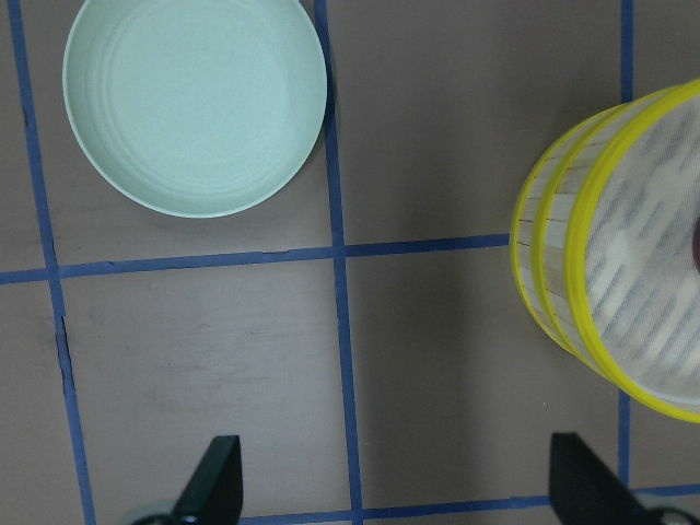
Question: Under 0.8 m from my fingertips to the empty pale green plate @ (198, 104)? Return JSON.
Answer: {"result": true}

